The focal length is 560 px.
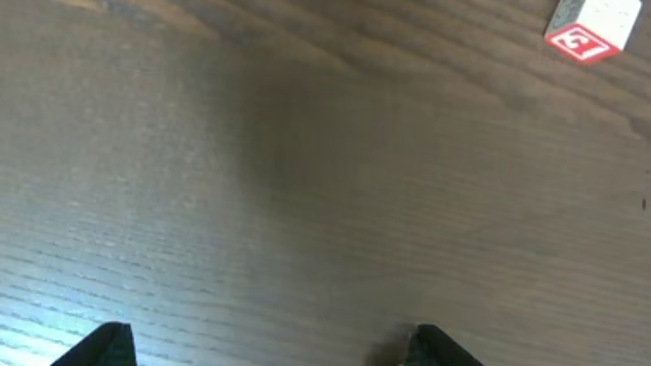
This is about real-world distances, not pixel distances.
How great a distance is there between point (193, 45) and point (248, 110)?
43 mm

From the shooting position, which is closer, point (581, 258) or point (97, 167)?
point (97, 167)

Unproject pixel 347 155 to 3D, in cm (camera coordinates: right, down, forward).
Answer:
(1.1, -1.4, 29.4)

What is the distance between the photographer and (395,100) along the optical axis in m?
0.302

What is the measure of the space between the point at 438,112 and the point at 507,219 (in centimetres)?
6.9

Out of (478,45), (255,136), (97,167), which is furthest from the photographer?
(478,45)

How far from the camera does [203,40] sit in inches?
10.89

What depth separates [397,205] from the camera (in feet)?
0.982

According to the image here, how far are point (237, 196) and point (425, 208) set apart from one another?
0.099m

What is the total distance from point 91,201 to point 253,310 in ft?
0.312

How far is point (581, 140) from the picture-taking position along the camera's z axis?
1.078 ft

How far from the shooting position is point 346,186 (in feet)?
0.960

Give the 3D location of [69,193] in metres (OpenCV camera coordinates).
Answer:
(-0.123, 0.005, 0.257)

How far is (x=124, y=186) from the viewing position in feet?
0.866

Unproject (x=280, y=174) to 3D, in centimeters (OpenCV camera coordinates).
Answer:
(-2.3, -0.4, 28.4)

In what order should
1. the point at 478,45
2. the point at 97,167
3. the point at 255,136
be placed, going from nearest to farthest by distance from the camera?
1. the point at 97,167
2. the point at 255,136
3. the point at 478,45

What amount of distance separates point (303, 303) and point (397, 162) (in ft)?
0.289

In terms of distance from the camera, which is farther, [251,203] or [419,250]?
[419,250]

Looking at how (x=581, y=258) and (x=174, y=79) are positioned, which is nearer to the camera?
(x=174, y=79)

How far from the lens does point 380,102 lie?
299mm

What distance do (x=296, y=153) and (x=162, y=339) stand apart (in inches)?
4.43

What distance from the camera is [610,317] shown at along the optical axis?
327 millimetres

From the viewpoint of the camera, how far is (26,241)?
0.251 metres
